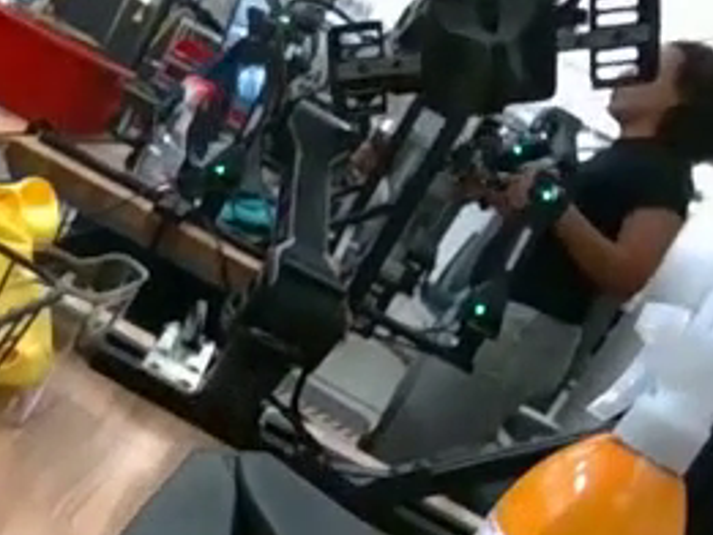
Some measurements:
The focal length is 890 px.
Camera-wise, point (x=523, y=293) or point (x=263, y=446), which is closer? point (x=263, y=446)
Tell me if point (x=34, y=337) is nearer to the camera than 100 centimetres. Yep.
Looking at this photo, would you say point (x=402, y=80) is nearer to the camera than point (x=203, y=113)? Yep.
please estimate depth for point (x=296, y=528)
I need it in centimeters. Round it. Digits only. 8
Depth of point (x=56, y=39) from the viewer (centimeters)? Round it. Digits only. 202
